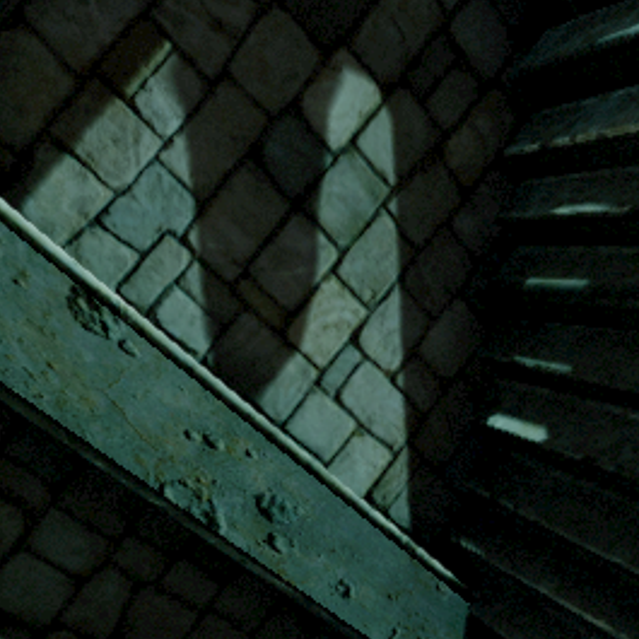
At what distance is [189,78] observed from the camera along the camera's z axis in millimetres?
3856

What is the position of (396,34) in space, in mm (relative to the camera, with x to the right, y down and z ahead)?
(407, -1356, 4231)

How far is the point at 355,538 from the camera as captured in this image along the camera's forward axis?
406 centimetres

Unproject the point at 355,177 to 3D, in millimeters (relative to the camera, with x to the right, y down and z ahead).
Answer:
(202, -680, 4204)

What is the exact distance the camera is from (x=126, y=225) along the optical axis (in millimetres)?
3781

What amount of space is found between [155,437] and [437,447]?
171 centimetres

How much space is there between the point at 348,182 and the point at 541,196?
1.05 metres

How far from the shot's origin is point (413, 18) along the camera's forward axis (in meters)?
4.27

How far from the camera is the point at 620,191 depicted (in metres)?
3.73

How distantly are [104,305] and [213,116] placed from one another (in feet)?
3.40

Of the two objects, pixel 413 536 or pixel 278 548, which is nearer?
pixel 278 548

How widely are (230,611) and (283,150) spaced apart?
2404 mm

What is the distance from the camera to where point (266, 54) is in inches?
157

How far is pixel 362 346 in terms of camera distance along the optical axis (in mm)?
4285

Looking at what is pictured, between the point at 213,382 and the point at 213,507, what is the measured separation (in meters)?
0.62

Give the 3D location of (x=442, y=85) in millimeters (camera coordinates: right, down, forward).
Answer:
(661, -1164, 4347)

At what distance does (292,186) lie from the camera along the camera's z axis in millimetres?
4075

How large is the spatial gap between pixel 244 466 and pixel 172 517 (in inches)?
16.7

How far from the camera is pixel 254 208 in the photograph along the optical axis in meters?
4.00

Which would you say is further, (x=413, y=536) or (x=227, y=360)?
(x=413, y=536)
